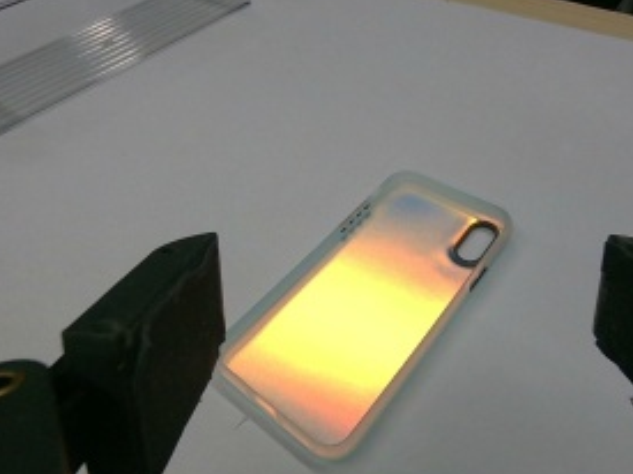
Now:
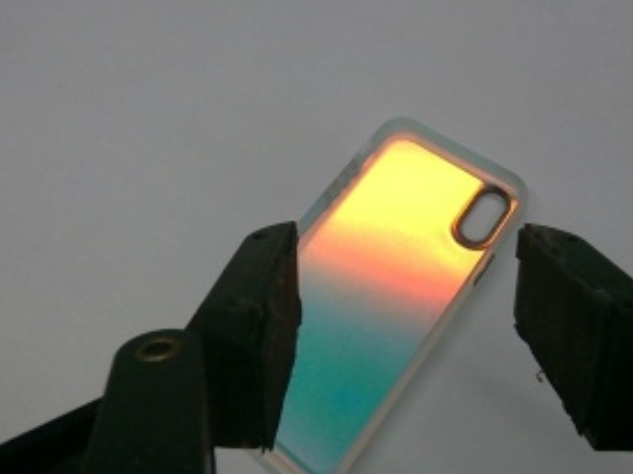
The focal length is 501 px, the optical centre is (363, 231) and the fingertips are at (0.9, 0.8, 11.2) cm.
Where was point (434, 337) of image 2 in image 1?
[436, 331]
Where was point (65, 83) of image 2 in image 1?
[129, 153]
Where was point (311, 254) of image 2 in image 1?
[326, 272]
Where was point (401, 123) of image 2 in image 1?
[406, 175]
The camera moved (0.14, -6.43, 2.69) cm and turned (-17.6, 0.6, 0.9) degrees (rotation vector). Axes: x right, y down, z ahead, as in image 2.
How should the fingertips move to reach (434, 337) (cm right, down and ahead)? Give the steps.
Match in image 1: (436, 331)
Lens distortion: small
With the camera's turn undone = (436, 331) rotated by (17.6, -0.6, -0.9) degrees = (430, 174)
Shift in y = 174 - 337 = -163 px
Pixels from centre = 174 - 231 = -57 px
Depth = (focal length · move down - pixels from centre · move ahead) / shift = (501 · (-6.43) - (-57) · 2.69) / (-163) = (-3221.43 - (-153.33)) / (-163) = -3068.1 / (-163) = 18.8 cm
Right of the camera = (x - centre x) · depth / focal length = (434 - 363) · 18.8 / 501 = 2.7 cm
Down from the camera = (y - centre y) · depth / focal length = (337 - 231) · 18.8 / 501 = 4.0 cm
From the fingertips = (right, down, depth) - fingertips = (2.7, 4.0, 18.8) - (0.9, 0.8, 11.2) = (1.8, 3.2, 7.6) cm
Between the fingers? no
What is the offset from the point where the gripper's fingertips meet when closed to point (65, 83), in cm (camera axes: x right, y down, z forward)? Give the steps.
Match in image 1: (129, 153)
Lens distortion: small
With the camera's turn undone = (129, 153) rotated by (17.6, -0.6, -0.9) degrees = (95, -15)
Shift in y = -15 - 83 = -98 px
Pixels from centre = -15 - 231 = -246 px
Depth = (focal length · move down - pixels from centre · move ahead) / shift = (501 · (-6.43) - (-246) · 2.69) / (-98) = (-3221.43 - (-661.74)) / (-98) = -2559.69 / (-98) = 26.1 cm
Right of the camera ≈ -15.7 cm
Down from the camera ≈ -7.7 cm
From the fingertips = (right, down, depth) - fingertips = (-15.7, -7.7, 26.1) - (0.9, 0.8, 11.2) = (-16.6, -8.5, 14.9) cm
Between the fingers? no
